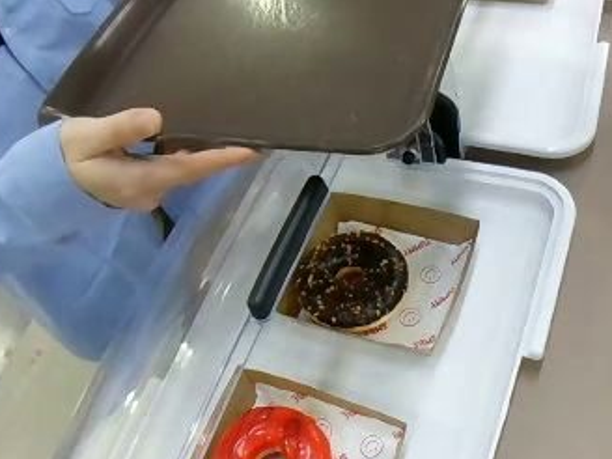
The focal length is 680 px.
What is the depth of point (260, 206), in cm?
62.1
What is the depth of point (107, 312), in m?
0.675
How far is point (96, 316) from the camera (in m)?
0.668
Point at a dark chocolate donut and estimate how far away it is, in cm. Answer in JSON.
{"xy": [349, 282], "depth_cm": 55.5}
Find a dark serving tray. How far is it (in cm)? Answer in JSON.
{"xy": [288, 45], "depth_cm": 46.1}
